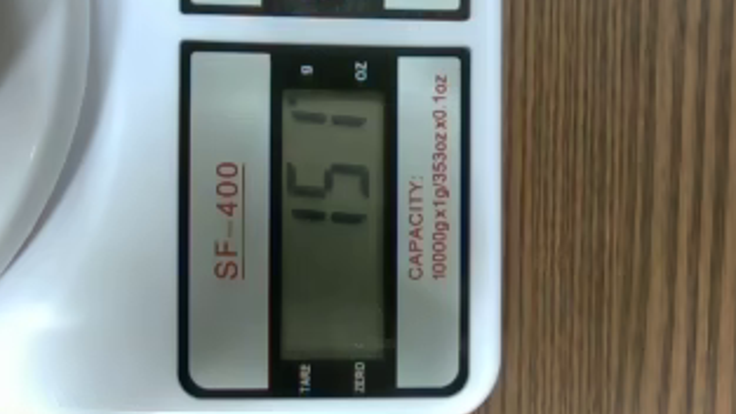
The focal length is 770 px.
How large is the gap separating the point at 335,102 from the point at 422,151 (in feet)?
0.063

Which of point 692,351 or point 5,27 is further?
point 692,351

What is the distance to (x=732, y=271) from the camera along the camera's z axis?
0.162 metres

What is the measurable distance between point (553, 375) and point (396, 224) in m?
0.050

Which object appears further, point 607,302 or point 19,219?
point 607,302

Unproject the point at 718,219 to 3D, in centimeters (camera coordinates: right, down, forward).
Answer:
(7.6, 0.3, 16.2)

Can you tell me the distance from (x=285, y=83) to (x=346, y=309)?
4.5cm

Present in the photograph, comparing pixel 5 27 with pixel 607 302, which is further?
pixel 607 302

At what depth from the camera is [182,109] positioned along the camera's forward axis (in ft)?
0.485

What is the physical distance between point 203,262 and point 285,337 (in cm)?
2.1

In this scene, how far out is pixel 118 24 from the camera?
148mm

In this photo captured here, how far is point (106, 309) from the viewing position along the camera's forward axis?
146mm

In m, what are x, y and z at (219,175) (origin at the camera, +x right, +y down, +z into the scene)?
(-0.028, -0.006, 0.147)

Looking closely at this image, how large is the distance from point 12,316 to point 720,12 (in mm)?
158

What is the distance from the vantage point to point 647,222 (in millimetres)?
163

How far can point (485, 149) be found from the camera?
0.150 metres

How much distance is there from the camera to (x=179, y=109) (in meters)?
0.148

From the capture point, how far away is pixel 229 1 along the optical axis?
5.88 inches

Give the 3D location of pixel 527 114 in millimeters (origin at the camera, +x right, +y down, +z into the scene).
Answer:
(35, -20, 166)

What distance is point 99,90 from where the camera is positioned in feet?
0.484

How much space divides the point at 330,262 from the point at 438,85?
0.040 meters
